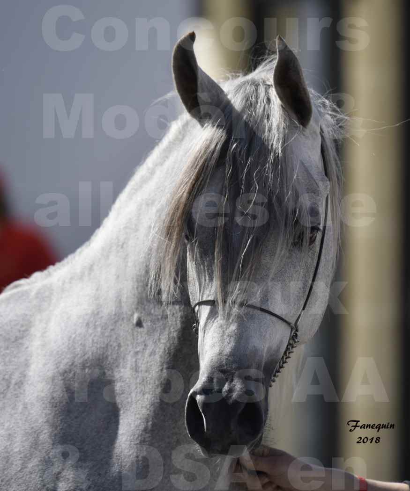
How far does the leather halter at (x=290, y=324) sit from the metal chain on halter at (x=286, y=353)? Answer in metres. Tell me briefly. They're about 0.06 m apart.
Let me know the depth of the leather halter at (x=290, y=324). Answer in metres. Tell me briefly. Depth: 1.43 m.
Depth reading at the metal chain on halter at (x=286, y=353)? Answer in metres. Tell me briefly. Roughly 1.46 m from the viewpoint.
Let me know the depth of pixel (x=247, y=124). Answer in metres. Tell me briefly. Looks like 1.44 m.
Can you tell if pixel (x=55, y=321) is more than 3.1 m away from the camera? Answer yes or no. no
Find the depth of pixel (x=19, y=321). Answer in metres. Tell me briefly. About 1.63 m.
